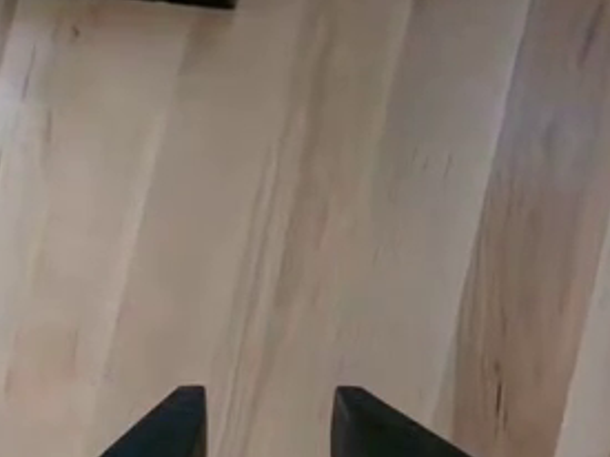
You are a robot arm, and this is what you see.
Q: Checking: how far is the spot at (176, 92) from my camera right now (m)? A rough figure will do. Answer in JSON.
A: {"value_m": 0.31}
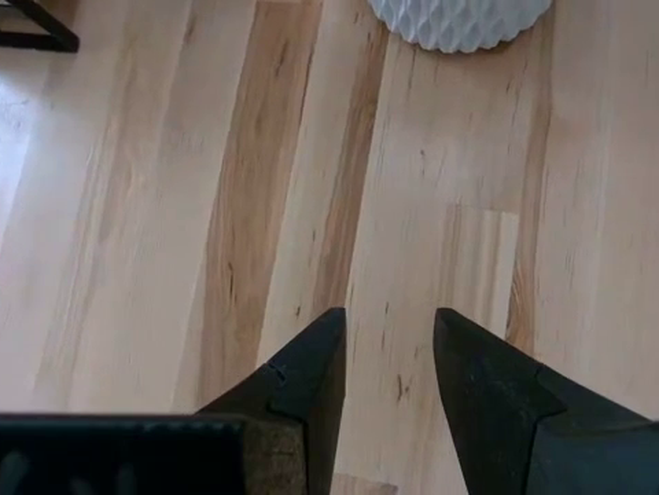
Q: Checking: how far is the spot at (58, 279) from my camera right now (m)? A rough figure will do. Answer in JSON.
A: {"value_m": 0.28}
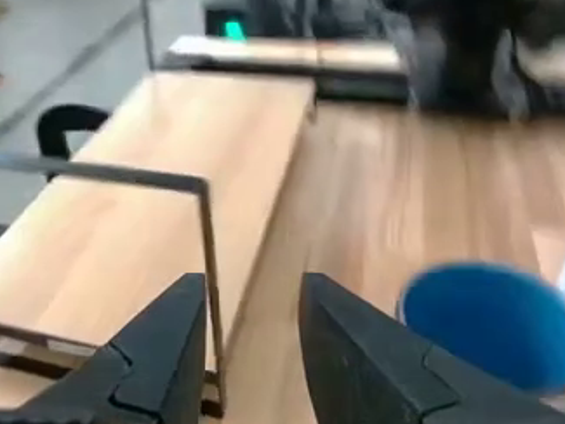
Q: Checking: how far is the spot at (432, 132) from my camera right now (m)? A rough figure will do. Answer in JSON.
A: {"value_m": 0.64}
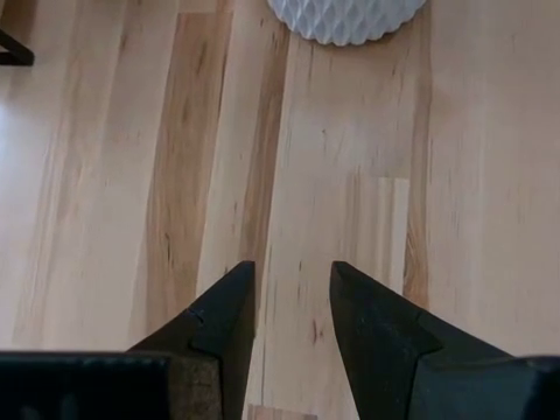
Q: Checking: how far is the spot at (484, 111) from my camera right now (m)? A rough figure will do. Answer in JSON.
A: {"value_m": 0.25}
